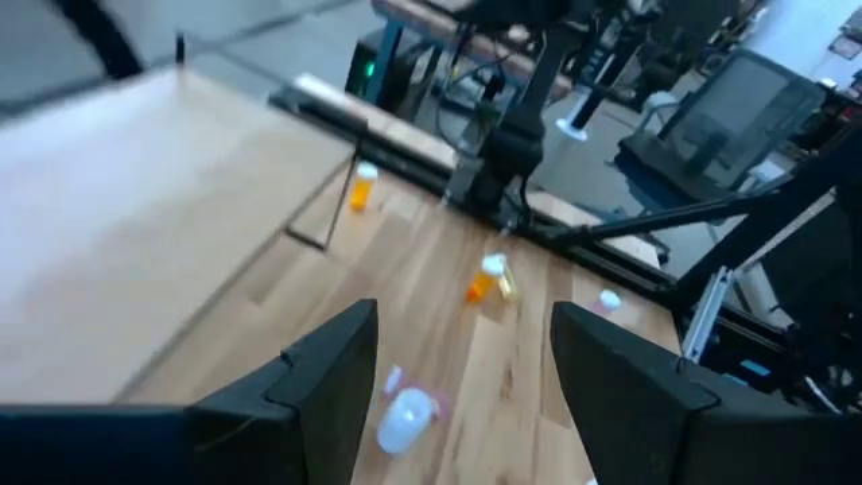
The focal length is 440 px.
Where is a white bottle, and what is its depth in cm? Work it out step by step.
Pixel: (408, 416)
Opposite edges: (388, 409), (420, 433)
Size in pixels = √((420 − 388)² + (433 − 409)²) = 40 px
Actual size ≈ 3.3 cm
Depth = focal length × actual size ÷ size in pixels = 440 × 3.3 ÷ 40 = 36.3 cm
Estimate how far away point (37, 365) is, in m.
0.20
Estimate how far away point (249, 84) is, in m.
2.30
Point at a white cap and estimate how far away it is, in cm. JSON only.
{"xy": [609, 298], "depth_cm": 56.9}
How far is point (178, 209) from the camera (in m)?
0.30
